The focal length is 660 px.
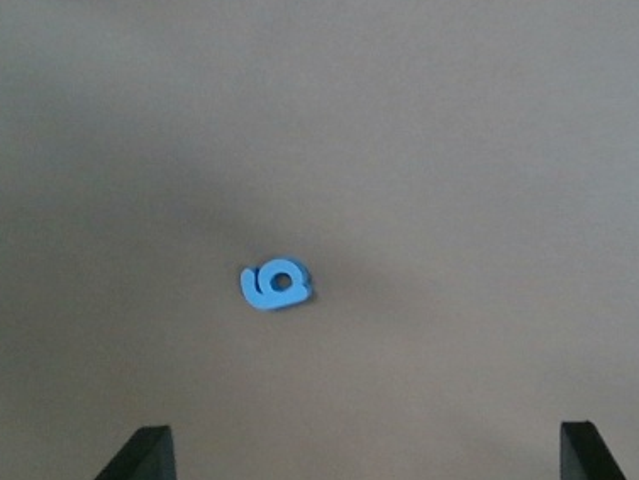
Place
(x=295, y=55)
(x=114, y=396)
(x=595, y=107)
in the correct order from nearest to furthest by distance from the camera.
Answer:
(x=595, y=107), (x=295, y=55), (x=114, y=396)

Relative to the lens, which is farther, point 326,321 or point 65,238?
point 65,238

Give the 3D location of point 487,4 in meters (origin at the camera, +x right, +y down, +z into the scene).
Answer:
(0.081, -0.115, 0.306)

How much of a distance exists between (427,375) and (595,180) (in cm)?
13.1

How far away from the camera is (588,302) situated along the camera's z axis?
0.317 meters

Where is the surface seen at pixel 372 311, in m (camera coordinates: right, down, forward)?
(0.028, 0.037, 0.343)

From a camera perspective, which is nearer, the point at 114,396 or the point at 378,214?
the point at 378,214

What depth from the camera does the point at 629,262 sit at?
0.309 meters

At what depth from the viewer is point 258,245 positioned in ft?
1.155

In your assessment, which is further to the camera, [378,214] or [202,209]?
[202,209]

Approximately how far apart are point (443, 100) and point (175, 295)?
0.176 m

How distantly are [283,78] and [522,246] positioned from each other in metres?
0.148

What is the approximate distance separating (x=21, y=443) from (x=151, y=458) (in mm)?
298

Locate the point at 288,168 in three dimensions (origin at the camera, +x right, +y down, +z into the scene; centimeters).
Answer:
(-1.5, -3.7, 34.2)

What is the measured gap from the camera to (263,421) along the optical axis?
1.203ft

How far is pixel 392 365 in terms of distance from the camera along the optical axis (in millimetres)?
345

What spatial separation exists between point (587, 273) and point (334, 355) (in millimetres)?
137

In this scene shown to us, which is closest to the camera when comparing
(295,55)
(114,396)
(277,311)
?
(295,55)

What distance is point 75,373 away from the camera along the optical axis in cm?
38.8

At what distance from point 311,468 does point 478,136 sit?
198mm

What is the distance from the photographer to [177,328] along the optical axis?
0.370 meters

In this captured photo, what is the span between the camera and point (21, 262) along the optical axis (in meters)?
0.385

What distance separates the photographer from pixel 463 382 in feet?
1.107
